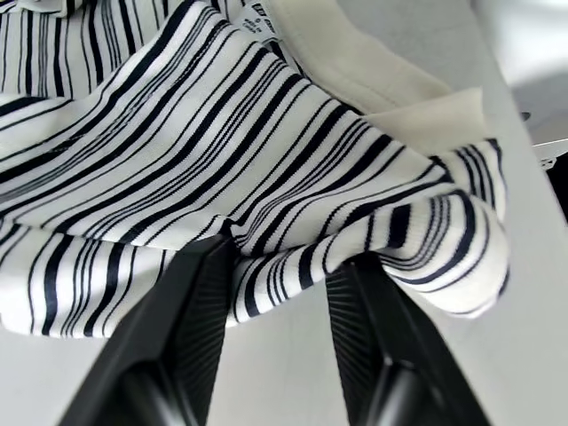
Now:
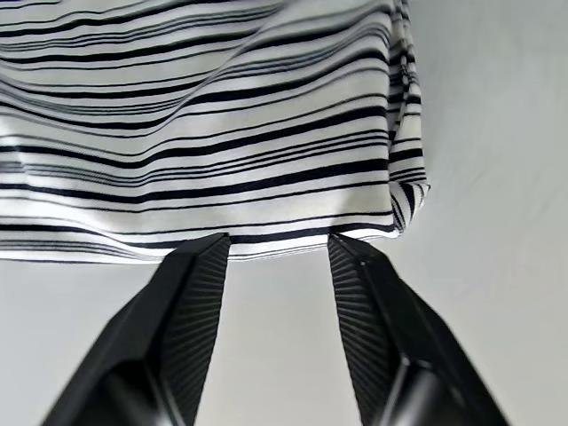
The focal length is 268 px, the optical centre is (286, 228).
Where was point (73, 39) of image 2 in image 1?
out of view
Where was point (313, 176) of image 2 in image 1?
moved
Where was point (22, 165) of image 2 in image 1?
out of view
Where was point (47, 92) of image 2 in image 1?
out of view
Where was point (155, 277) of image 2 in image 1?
on the gripper
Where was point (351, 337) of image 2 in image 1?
on the gripper
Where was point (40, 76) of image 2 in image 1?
out of view
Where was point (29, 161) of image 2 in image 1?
out of view
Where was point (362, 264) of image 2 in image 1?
on the gripper
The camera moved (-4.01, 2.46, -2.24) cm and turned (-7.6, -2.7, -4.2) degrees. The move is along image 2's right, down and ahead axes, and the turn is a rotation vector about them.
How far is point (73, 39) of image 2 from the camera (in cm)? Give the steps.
In image 1: out of view, so can't triangulate
Depth by eye ≈ 14.5 cm
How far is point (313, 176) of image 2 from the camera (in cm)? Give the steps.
In image 1: it moved, so can't triangulate
Depth by eye ≈ 10.9 cm
